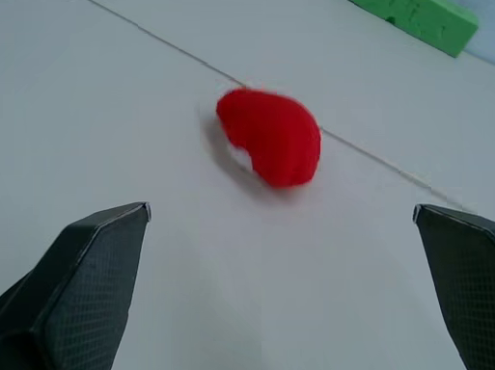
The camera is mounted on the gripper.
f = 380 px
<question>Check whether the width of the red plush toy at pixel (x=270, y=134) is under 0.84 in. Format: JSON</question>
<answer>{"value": false}</answer>
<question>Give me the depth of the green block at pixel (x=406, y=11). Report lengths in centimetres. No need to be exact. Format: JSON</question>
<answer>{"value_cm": 51}</answer>
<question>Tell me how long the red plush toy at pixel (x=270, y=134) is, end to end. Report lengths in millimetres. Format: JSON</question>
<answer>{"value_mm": 68}</answer>
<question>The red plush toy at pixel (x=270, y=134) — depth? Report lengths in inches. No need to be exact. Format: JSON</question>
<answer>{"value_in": 8}</answer>
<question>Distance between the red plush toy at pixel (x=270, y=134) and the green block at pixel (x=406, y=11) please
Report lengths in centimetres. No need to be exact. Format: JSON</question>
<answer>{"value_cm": 42}</answer>
